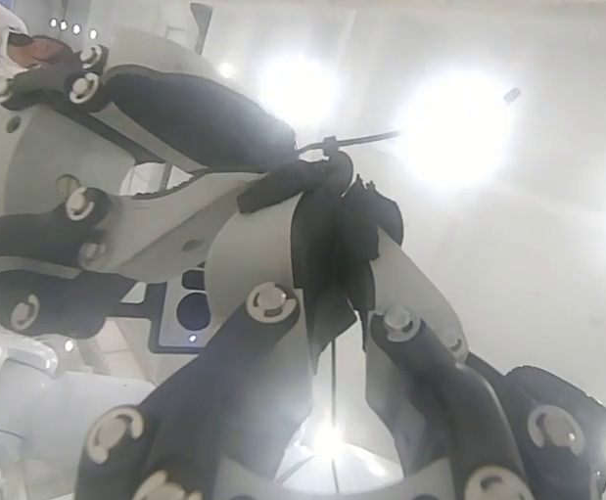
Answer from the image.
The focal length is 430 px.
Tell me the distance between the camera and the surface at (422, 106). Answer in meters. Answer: Approx. 3.03 meters
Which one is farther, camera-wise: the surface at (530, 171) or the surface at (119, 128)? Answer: The surface at (530, 171)
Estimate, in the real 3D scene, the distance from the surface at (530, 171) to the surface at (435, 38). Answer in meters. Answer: Approx. 1.27 meters
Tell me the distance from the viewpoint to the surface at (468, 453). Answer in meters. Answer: Approx. 0.07 meters
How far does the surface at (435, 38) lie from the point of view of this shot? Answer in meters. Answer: Approx. 3.04 meters
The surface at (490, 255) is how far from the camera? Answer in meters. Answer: Approx. 2.79 meters
